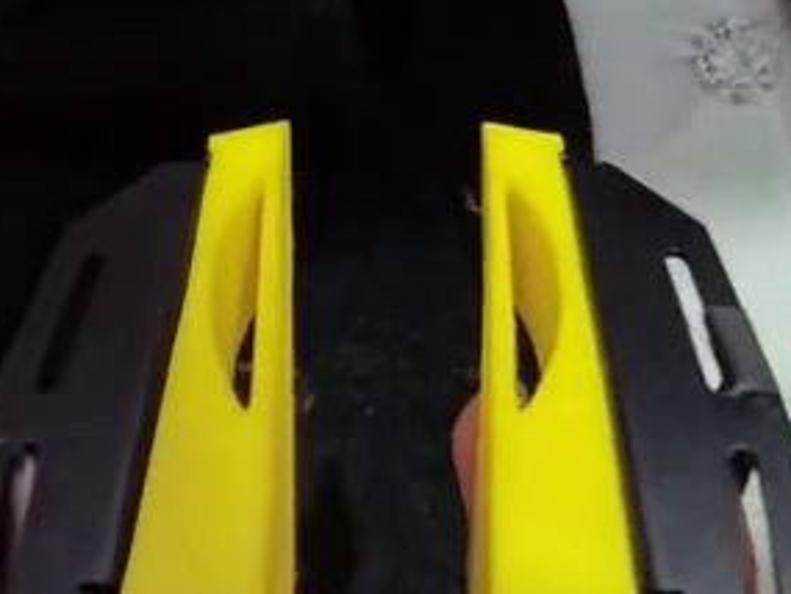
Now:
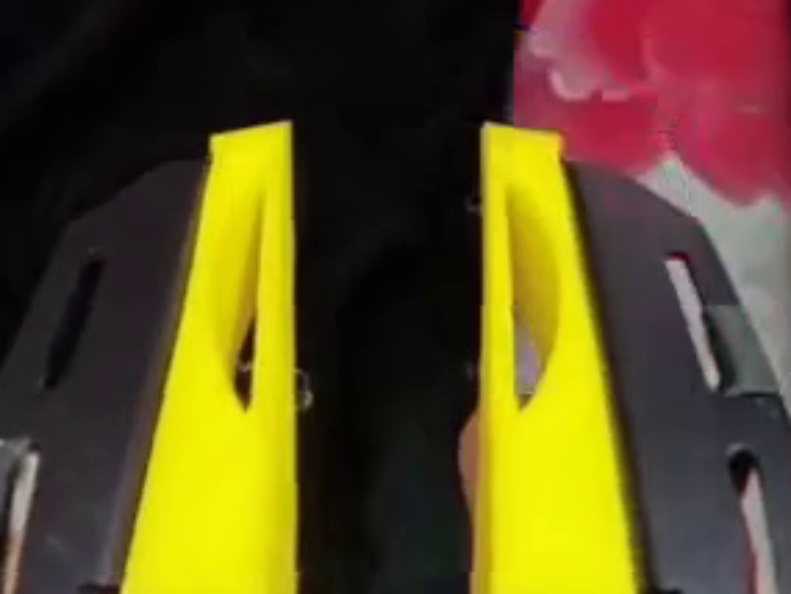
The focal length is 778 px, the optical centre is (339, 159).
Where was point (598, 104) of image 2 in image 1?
out of view
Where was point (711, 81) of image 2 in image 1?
out of view
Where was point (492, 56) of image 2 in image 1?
out of view
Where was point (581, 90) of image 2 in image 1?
out of view
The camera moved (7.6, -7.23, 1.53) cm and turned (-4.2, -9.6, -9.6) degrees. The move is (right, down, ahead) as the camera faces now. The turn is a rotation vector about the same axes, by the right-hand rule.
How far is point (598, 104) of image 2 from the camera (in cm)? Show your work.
Match in image 1: out of view, so can't triangulate
Estimated depth ≈ 23.8 cm
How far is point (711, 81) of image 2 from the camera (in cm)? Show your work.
Match in image 1: out of view, so can't triangulate
Estimated depth ≈ 22.4 cm
